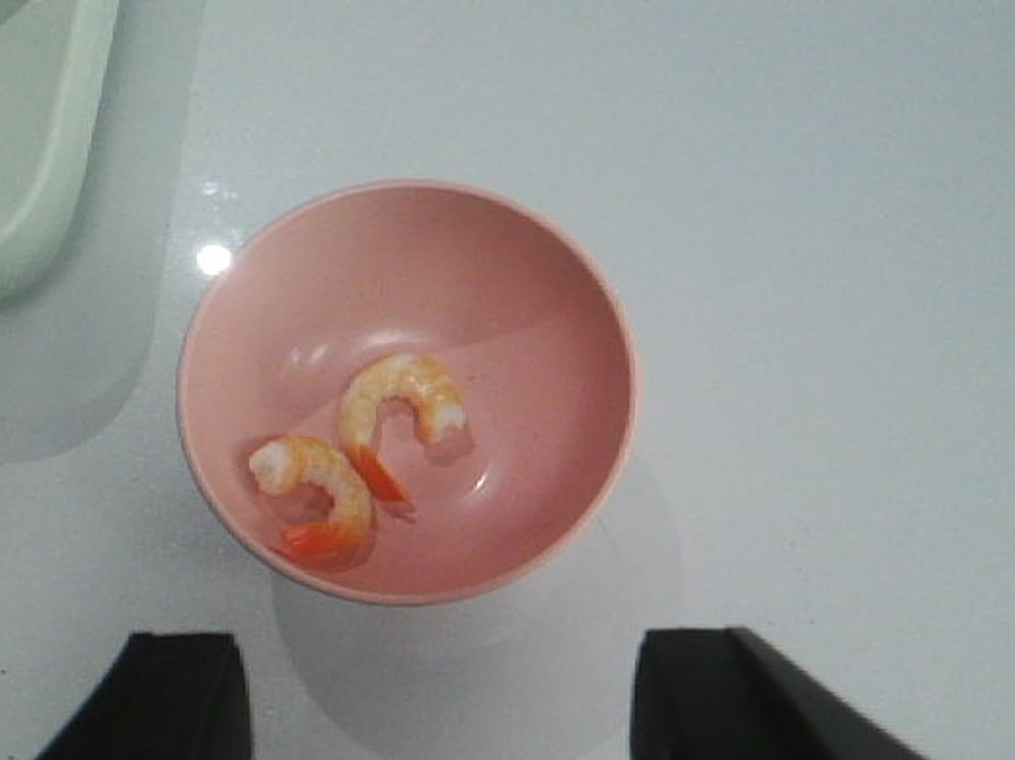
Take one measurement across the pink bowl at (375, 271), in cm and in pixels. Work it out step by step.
Real size ≈ 13.4 cm
Opposite edges: (180, 392), (636, 392)
Size in pixels = 636 - 180 = 456 px
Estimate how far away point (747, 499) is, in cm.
33.2
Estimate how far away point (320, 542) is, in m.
0.294
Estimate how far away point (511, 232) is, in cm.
30.7
